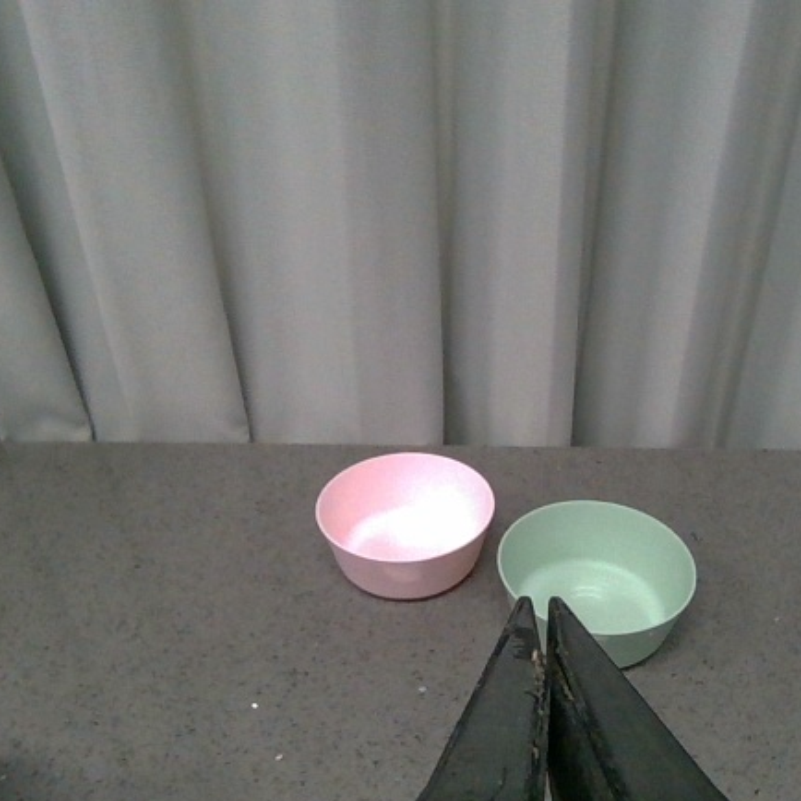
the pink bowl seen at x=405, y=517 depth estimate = 550 millimeters
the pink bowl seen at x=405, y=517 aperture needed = 114 millimeters
